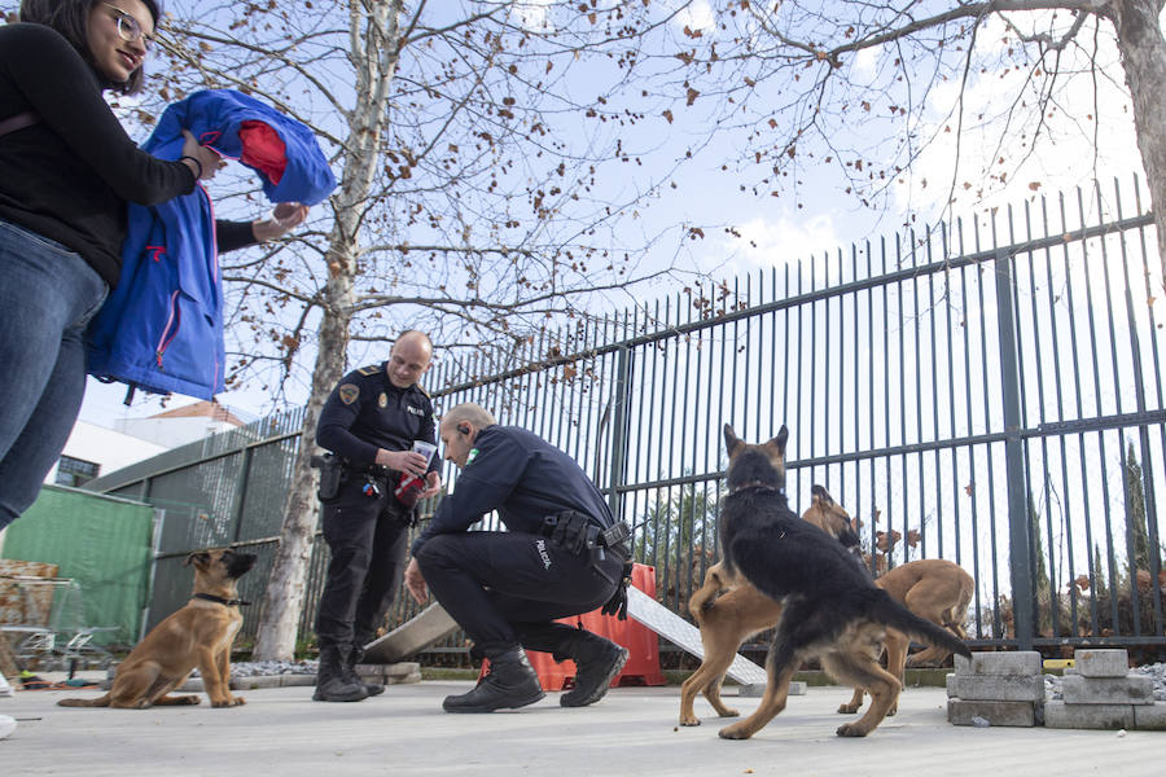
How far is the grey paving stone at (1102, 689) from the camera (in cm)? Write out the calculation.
Opposite edges: (1062, 689), (1153, 689)
True span ≈ 38.1 cm
Span in pixels = 1153 − 1062 = 91 px
Focal length ≈ 800 px
Depth = focal length × true span / span in pixels = 800 × 38.1 / 91 = 334.9 cm
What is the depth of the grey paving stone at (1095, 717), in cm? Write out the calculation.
Opposite edges: (1044, 714), (1134, 717)
True span ≈ 37.7 cm
Span in pixels = √((1134 − 1044)² + (717 − 714)²) = 90 px
Depth = focal length × true span / span in pixels = 800 × 37.7 / 90 = 335.1 cm
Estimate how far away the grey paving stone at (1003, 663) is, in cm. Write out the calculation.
Opposite edges: (954, 663), (1042, 663)
True span ≈ 38.0 cm
Span in pixels = 1042 − 954 = 88 px
Depth = focal length × true span / span in pixels = 800 × 38.0 / 88 = 345.5 cm
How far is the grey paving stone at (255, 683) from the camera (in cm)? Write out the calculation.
Opposite edges: (229, 684), (281, 680)
True span ≈ 39.5 cm
Span in pixels = √((281 − 229)² + (684 − 680)²) = 52 px
Depth = focal length × true span / span in pixels = 800 × 39.5 / 52 = 607.7 cm
